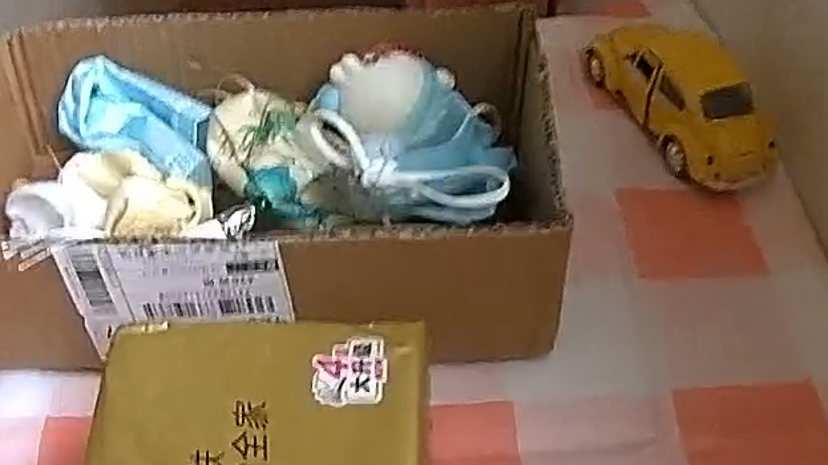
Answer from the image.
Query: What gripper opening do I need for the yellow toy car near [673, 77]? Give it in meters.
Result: 0.052 m wide.
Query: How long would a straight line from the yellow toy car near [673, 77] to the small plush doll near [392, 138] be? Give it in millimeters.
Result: The distance is about 158 mm.
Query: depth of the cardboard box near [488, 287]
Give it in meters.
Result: 0.322 m.
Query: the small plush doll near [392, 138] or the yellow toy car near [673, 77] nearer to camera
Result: The small plush doll is the nearer one.
